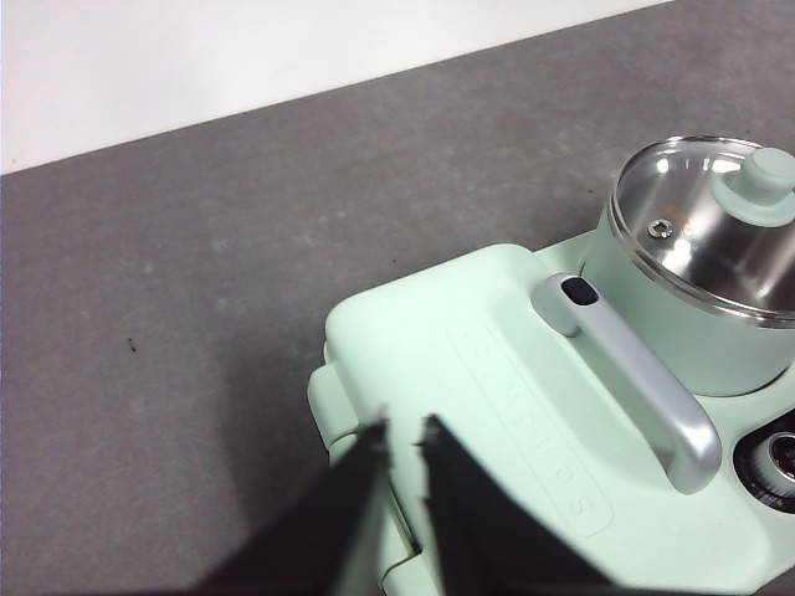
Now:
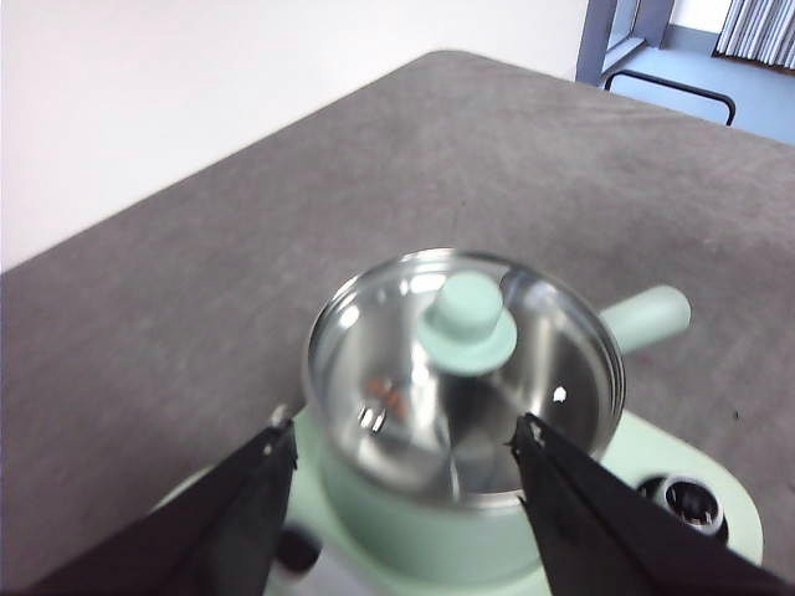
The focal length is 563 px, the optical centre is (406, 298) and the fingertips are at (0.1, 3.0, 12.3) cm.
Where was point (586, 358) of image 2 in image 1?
out of view
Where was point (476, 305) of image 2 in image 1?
[779, 173]
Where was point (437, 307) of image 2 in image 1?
[743, 169]
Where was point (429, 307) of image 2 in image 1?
[728, 172]
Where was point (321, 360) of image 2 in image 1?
[629, 183]
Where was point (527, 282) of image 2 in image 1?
out of view
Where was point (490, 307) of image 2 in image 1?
[790, 178]
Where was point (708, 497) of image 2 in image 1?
out of view
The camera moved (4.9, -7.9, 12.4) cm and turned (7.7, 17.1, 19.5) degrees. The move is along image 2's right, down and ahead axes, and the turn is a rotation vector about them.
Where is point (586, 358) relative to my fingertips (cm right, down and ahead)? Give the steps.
Match in image 1: out of view, so can't triangulate
Estimated depth: about 30.3 cm
Right of the camera = (x - centre x) * depth / focal length = (586 - 406) * 30.3 / 563 = 9.7 cm
Down from the camera = (y - centre y) * depth / focal length = (358 - 298) * 30.3 / 563 = 3.2 cm
From the fingertips = (right, down, depth) - fingertips = (9.7, 3.2, 30.3) - (0.1, 3.0, 12.3) = (9.6, 0.2, 18.0) cm
Between the fingers? no
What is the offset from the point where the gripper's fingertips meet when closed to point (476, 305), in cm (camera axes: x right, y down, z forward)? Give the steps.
Match in image 1: (779, 173)
Lens distortion: small
Corrected for the turn = (779, 173) rotated by (-7.7, -17.1, -19.5) degrees = (528, 186)
Disparity in y = 186 - 305 = -119 px
Pixels from centre = 186 - 298 = -112 px
Depth = (focal length * move down - pixels from centre * move ahead) / disparity = (563 * (-7.9) - (-112) * 12.4) / (-119) = (-4447.7 - (-1388.8)) / (-119) = -3058.9 / (-119) = 25.7 cm
Right of the camera = (x - centre x) * depth / focal length = (476 - 406) * 25.7 / 563 = 3.2 cm
Down from the camera = (y - centre y) * depth / focal length = (305 - 298) * 25.7 / 563 = 0.3 cm
From the fingertips = (right, down, depth) - fingertips = (3.2, 0.3, 25.7) - (0.1, 3.0, 12.3) = (3.1, -2.7, 13.4) cm
Between the fingers? no
